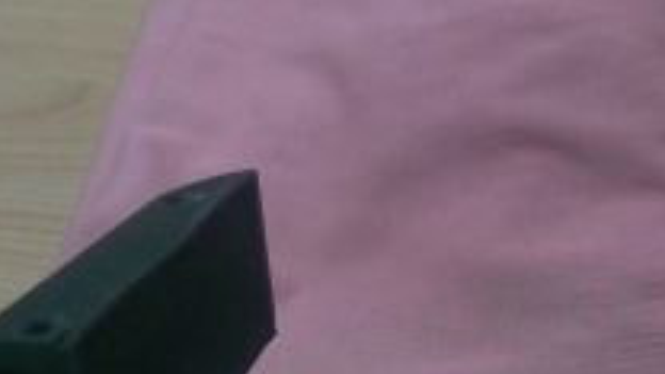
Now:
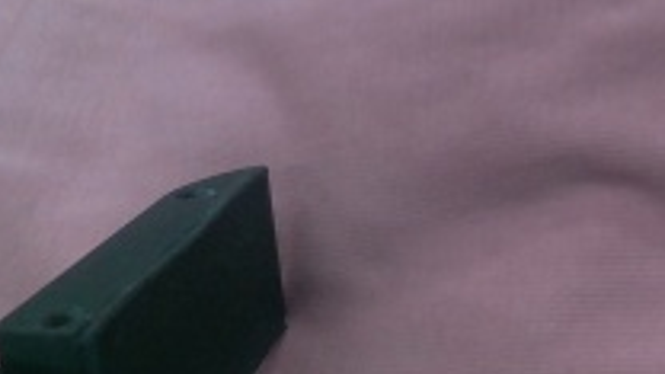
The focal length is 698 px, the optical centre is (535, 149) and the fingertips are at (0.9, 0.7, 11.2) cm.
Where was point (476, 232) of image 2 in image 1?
[457, 176]
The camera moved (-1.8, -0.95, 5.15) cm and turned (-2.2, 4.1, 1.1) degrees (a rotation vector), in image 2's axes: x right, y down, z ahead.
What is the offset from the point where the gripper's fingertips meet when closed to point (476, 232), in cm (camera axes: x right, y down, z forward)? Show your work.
Same point in image 1: (457, 176)
Lens distortion: small
Without the rotation = (457, 176) rotated by (2.2, -4.1, -1.1) degrees = (406, 151)
Parallax in y = 151 - 232 = -81 px
Pixels from centre = 151 - 149 = 2 px
Depth = (focal length · move down - pixels from centre · move ahead) / parallax = (698 · (-0.95) - 2 · 5.15) / (-81) = (-663.1 - 10.3) / (-81) = -673.4 / (-81) = 8.3 cm
Right of the camera = (x - centre x) · depth / focal length = (476 - 535) · 8.3 / 698 = -0.7 cm
Down from the camera = (y - centre y) · depth / focal length = (232 - 149) · 8.3 / 698 = 1.0 cm
From the fingertips = (right, down, depth) - fingertips = (-0.7, 1.0, 8.3) - (0.9, 0.7, 11.2) = (-1.6, 0.3, -2.9) cm
Would closing now pinch that exact spot? maybe
